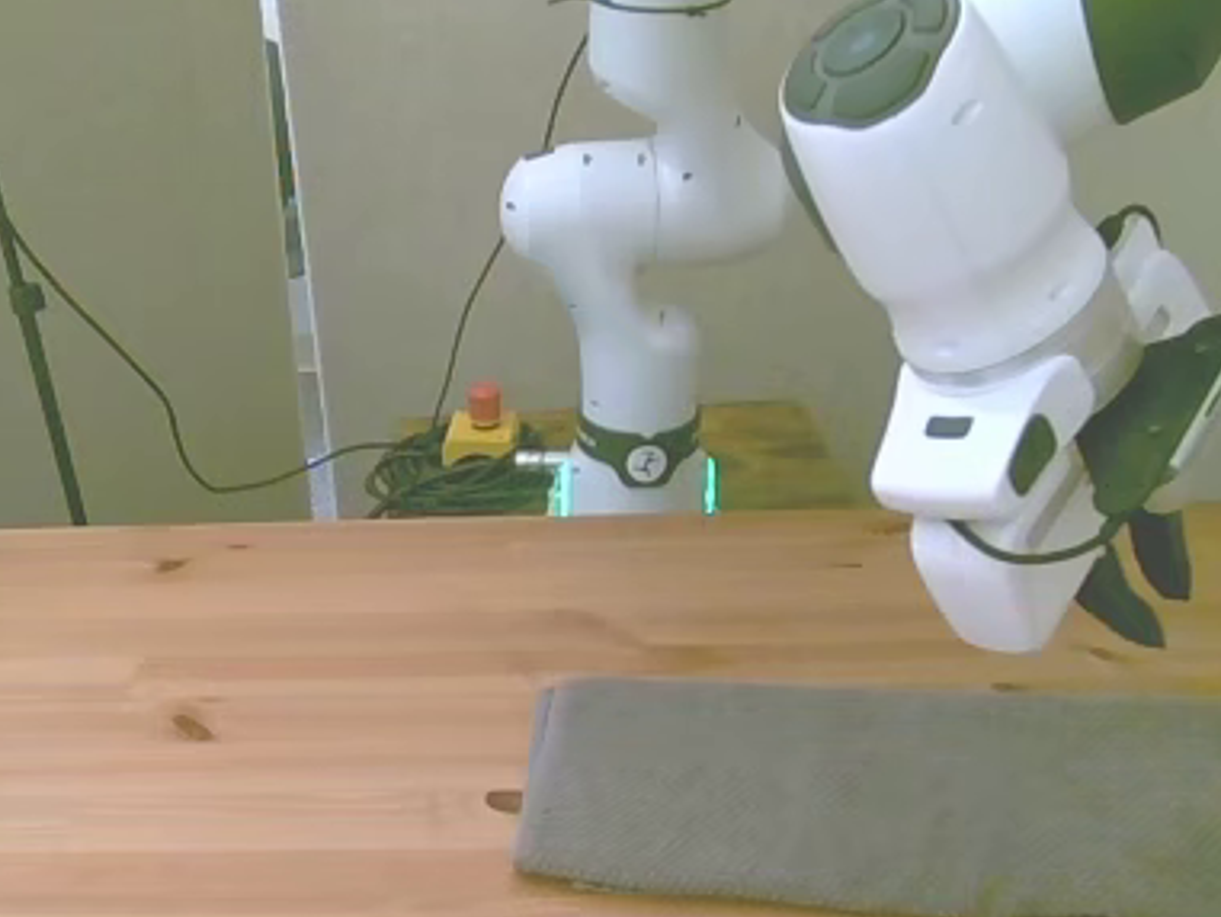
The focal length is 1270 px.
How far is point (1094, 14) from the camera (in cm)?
49.0
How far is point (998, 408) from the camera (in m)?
0.512
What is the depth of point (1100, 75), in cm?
50.2
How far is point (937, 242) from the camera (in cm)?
47.3
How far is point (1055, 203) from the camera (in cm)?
47.4
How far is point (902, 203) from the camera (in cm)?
46.6
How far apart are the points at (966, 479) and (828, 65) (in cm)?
16.9
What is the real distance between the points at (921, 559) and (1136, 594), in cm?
13.6
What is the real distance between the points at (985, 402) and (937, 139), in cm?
11.6
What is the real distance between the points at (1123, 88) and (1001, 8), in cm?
5.8
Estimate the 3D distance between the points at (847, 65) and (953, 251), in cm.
7.9
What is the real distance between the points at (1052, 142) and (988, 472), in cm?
12.4
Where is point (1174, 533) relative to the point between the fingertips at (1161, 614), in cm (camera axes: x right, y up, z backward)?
-0.8, 3.9, 2.6
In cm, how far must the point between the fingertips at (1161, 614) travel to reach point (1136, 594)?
5.1
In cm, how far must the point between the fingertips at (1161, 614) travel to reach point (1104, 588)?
6.0
